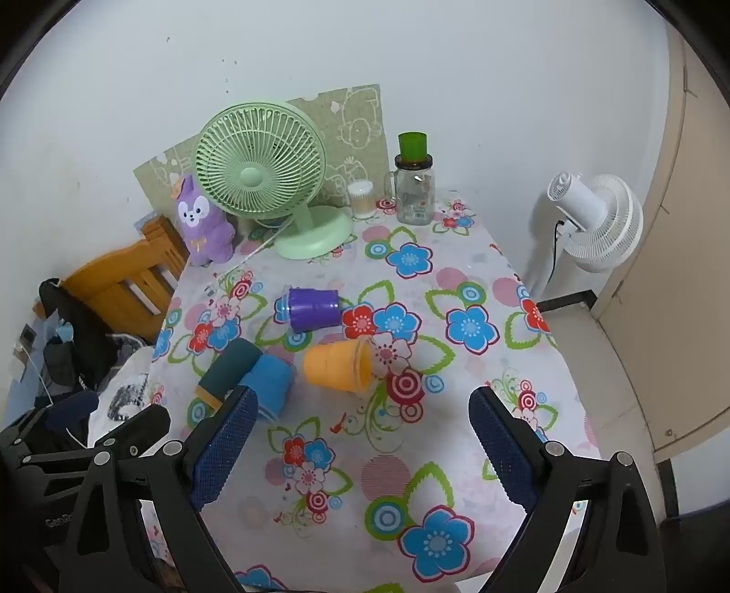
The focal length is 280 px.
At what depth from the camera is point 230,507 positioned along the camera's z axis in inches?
10.80

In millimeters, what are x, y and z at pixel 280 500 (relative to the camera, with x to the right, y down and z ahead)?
(-102, 233, 281)

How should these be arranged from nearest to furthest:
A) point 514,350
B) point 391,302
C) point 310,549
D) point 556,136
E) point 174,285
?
point 310,549 < point 514,350 < point 391,302 < point 556,136 < point 174,285

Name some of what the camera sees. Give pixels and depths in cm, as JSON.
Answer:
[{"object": "green desk fan", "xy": [264, 178], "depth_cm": 36.2}, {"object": "orange cup", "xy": [339, 365], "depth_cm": 32.1}, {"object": "purple cup", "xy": [315, 309], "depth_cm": 39.4}, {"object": "blue cup", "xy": [269, 381], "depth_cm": 33.1}, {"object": "white fan", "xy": [593, 219], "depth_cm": 50.6}]

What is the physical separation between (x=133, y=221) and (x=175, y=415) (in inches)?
21.95

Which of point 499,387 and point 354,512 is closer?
point 354,512

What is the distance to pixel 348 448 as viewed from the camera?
0.316 metres

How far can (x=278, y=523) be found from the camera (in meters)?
0.261

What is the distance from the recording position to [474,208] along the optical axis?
702 millimetres

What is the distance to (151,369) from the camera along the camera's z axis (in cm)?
43.3

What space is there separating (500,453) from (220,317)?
0.516m

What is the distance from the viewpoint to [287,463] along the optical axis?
311 millimetres

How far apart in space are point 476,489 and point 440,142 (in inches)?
26.30

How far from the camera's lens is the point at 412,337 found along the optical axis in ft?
1.312

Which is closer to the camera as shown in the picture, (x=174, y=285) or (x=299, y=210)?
(x=299, y=210)

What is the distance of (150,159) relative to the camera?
44.6 centimetres

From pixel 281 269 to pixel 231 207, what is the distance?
16.2 cm

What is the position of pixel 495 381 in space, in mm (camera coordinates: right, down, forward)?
(176, 92, 336)
